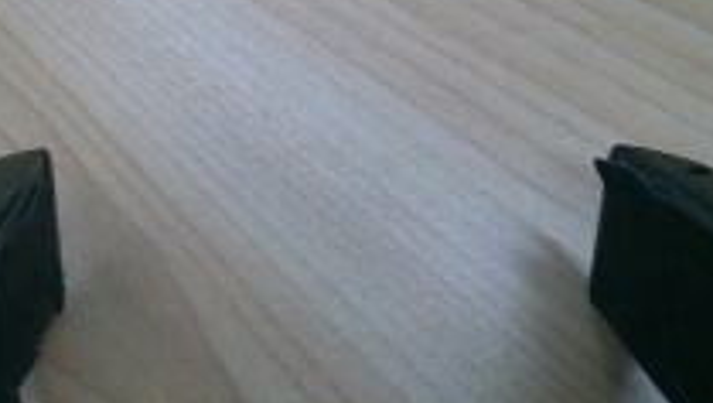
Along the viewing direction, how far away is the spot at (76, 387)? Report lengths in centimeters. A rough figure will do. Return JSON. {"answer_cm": 10}
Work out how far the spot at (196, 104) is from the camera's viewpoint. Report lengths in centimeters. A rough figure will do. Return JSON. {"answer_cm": 12}
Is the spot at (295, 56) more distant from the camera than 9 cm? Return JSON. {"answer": true}
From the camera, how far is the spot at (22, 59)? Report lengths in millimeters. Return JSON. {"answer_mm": 116}
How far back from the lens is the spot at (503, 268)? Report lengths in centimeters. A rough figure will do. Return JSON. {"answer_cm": 11}
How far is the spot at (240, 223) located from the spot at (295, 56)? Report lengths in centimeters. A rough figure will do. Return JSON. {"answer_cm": 3}
